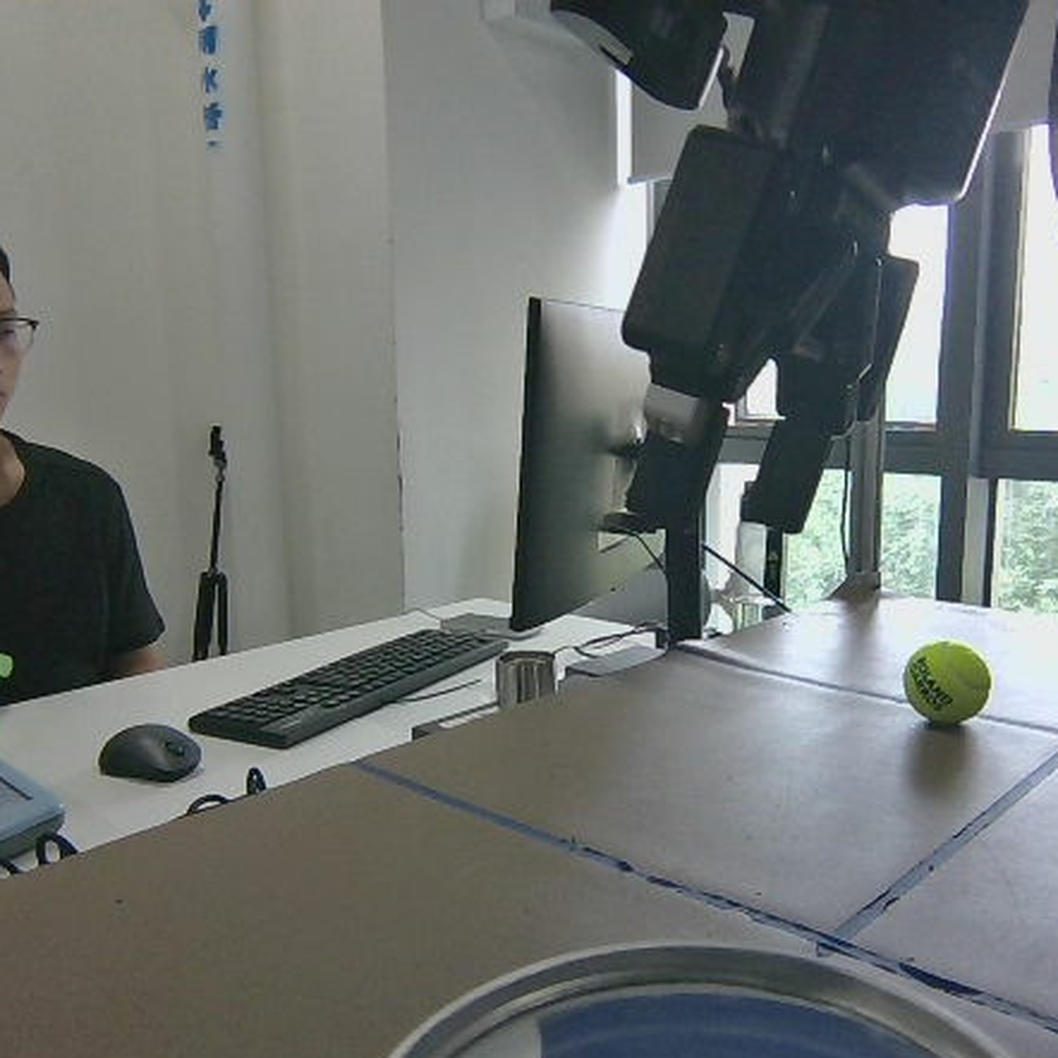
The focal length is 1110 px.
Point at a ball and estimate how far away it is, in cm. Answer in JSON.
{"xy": [949, 680], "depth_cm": 87.4}
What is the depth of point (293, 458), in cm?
260.0
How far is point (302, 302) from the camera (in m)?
2.499
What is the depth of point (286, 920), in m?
0.595
